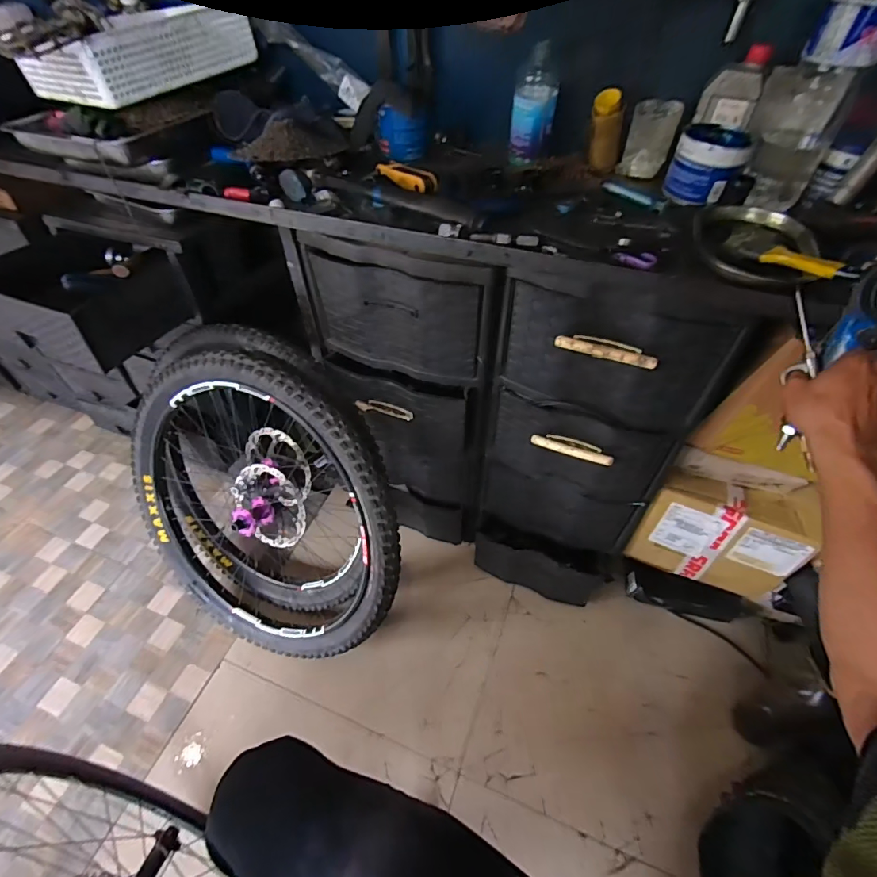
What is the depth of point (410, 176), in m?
0.759
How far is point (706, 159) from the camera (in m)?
0.678
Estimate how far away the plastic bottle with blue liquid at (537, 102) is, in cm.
79.7
